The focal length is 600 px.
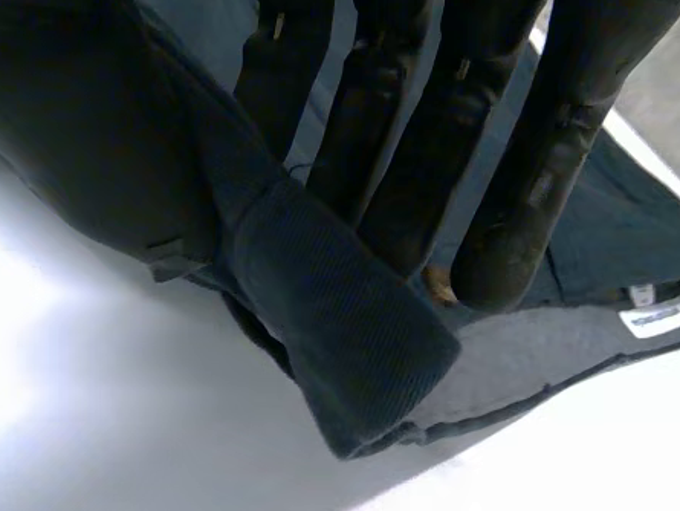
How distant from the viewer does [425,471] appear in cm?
18.9

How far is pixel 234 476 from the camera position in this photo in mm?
154

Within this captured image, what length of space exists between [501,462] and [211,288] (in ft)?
0.39

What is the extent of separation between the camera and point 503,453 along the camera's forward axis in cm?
21.3

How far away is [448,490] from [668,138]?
532mm

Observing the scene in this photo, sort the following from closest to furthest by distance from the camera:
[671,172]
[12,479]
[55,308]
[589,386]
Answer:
[12,479] → [55,308] → [589,386] → [671,172]

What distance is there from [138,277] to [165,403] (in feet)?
0.13

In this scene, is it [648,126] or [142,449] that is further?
[648,126]

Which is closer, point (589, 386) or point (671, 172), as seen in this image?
point (589, 386)

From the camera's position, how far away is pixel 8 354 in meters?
0.14

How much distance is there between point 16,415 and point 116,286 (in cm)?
4.8

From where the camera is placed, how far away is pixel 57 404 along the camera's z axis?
0.14 m

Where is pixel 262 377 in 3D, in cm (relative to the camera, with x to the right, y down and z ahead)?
(-2.3, 3.6, 17.8)

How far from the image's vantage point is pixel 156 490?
0.14 metres

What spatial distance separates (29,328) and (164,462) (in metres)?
0.05

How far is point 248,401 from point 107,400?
0.04 meters

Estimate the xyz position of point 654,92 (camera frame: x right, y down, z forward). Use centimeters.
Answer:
(30.3, -15.6, 60.6)

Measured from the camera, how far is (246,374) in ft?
0.58

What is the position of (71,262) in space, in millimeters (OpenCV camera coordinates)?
(-77, 2, 168)

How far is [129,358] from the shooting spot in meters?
0.16

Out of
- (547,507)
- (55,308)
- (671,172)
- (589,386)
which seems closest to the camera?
(55,308)

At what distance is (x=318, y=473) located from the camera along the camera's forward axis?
16.7 cm

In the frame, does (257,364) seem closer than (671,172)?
Yes
